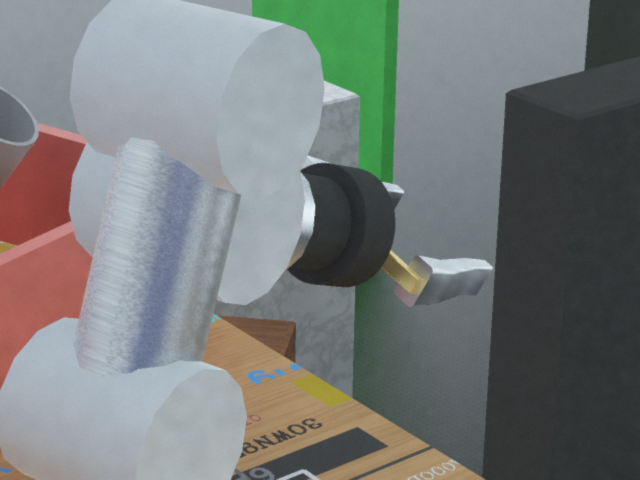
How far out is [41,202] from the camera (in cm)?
130.0

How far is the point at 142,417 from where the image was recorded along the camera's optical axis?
0.855 meters

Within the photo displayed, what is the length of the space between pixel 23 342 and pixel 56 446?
0.722 ft

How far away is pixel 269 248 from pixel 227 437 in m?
0.113

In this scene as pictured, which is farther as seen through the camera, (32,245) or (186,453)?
(32,245)

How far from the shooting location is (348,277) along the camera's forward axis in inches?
41.21

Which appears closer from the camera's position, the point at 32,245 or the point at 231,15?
the point at 231,15

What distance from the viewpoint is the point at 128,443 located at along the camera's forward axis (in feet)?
2.801

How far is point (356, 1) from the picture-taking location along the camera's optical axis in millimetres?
3531

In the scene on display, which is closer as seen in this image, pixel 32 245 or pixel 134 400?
pixel 134 400

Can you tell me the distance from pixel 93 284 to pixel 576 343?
965 millimetres

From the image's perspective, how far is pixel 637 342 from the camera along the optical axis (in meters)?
1.838

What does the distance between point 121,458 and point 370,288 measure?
8.736 ft

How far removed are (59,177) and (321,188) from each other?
323 millimetres

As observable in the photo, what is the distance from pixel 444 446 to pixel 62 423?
2.102m

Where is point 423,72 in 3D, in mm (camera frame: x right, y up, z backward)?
(291, 471, -4822)

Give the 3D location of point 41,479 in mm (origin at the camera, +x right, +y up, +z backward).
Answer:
(-149, -128, -917)

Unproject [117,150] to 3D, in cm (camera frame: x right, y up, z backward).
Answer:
(-10.5, 4.6, -89.0)

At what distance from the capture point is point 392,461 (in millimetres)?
1081

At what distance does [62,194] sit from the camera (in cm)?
128.4

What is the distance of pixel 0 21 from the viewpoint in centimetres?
521.6
